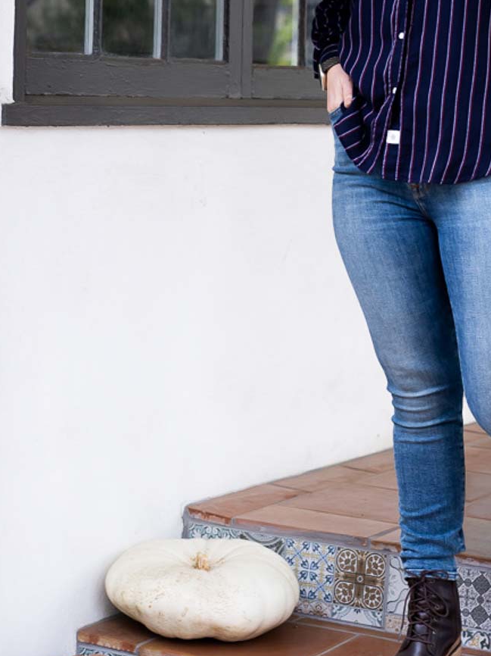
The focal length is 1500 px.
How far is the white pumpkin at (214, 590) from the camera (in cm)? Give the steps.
Edge pixels: (105, 590), (299, 590)
Real span: about 39.1 cm
Apparent span = 299 - 105 = 194 px
Depth = focal length * real span / apparent span = 1500 * 39.1 / 194 = 302.3 cm
